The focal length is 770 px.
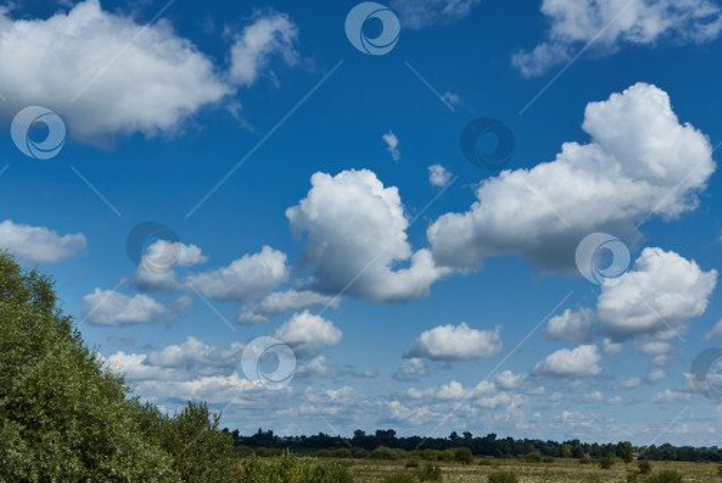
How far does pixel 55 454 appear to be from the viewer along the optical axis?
2201 centimetres

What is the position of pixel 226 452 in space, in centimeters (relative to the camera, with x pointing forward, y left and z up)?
(2489, 446, -695)

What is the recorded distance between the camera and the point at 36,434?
22.5 metres

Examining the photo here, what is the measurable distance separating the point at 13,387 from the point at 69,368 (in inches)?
73.4

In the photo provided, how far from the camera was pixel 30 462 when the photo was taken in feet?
70.4

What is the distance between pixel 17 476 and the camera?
70.8 feet

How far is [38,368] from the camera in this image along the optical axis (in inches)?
927

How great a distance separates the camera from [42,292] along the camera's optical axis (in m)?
38.0

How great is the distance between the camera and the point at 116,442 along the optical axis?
22808 millimetres

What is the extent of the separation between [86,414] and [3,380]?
269 centimetres

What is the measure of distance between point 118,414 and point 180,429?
217cm

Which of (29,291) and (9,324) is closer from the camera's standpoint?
(9,324)

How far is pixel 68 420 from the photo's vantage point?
22984 millimetres

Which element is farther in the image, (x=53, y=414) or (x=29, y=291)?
(x=29, y=291)

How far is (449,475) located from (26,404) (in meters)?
46.0

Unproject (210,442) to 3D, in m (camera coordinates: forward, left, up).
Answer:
(24.71, 4.94, -6.57)

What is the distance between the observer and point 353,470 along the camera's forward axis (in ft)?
212

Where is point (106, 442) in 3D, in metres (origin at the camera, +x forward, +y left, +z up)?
(22.97, 7.75, -6.12)

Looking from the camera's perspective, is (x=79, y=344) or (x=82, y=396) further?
(x=79, y=344)

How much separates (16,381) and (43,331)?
9.90ft

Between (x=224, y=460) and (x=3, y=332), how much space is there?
8204 mm
